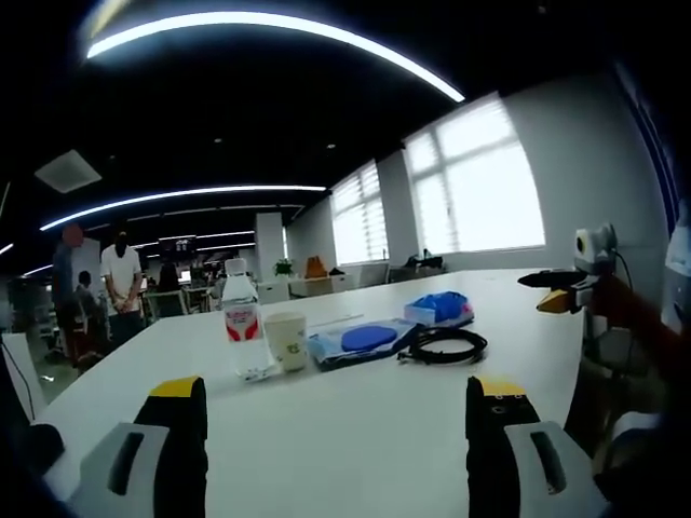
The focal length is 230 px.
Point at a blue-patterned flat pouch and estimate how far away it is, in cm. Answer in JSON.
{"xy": [363, 341], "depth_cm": 39.2}
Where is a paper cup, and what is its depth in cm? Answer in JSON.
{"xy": [287, 339], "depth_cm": 32.0}
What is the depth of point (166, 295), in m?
1.88
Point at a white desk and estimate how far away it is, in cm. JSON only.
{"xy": [356, 432], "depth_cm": 17.6}
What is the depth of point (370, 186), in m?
4.22
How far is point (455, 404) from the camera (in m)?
0.19
